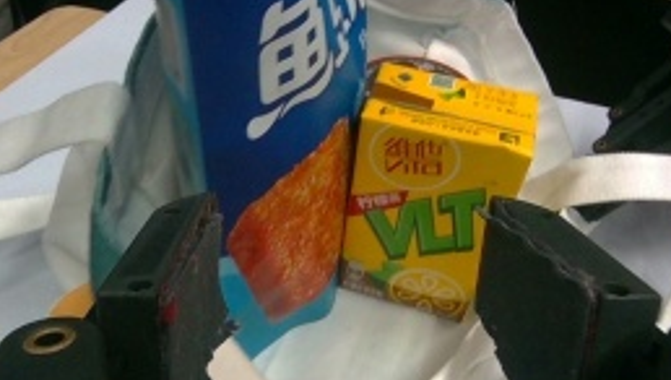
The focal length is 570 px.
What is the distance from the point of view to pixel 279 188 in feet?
0.618

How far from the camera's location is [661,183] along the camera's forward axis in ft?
0.794

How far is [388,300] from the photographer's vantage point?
27.7 centimetres

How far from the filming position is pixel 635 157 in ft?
0.824

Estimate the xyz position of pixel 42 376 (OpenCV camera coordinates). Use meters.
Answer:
(-0.033, 0.021, 0.060)

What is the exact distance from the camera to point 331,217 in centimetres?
23.2

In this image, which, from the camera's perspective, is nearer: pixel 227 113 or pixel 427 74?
pixel 227 113

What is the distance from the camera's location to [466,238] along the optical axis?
0.236 m

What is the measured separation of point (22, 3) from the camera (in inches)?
52.16

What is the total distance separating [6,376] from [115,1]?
152.3cm

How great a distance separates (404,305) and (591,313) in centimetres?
20.9

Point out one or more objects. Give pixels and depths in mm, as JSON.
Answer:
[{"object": "blue snack pouch", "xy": [269, 79], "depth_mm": 161}, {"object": "yellow VLT drink carton", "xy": [435, 188], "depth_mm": 225}]

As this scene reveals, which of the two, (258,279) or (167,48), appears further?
(258,279)

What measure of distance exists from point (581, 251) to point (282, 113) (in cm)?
10.7

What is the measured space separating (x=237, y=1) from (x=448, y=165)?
0.357ft

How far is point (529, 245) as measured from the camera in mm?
89

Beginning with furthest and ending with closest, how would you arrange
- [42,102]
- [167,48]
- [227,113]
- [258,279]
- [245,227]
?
[42,102] → [258,279] → [245,227] → [227,113] → [167,48]

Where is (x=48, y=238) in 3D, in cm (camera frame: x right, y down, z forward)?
(-12.3, 2.0, 23.2)
